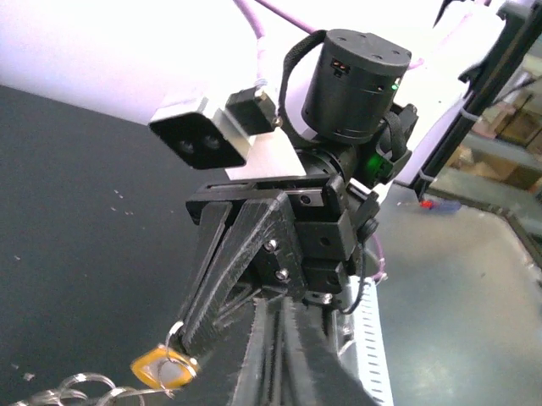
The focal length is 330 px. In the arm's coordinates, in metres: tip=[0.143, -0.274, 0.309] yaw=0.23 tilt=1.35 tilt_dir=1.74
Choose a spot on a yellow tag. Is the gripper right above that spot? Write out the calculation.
Yellow tag: at (157, 371)
Going straight down, the gripper lands: below the image
Offset right in the image ~ -0.034 m
Offset up in the image ~ 0.017 m
Image right, in the arm's axes = (cos(yaw), sin(yaw)) = (cos(0.23), sin(0.23)) = (0.974, 0.228)
Image up, in the arm's axes = (-sin(yaw), cos(yaw)) = (-0.228, 0.974)
Move = offset right * image right + offset up * image up = -0.034 * (0.974, 0.228) + 0.017 * (-0.228, 0.974) = (-0.037, 0.009) m
New position = tip + move = (0.143, -0.274) + (-0.037, 0.009) = (0.106, -0.265) m
Distance to move = sqrt((-0.037)**2 + 0.009**2) = 0.038 m
Lined up (within 0.02 m)? 0.038 >= 0.02, so no
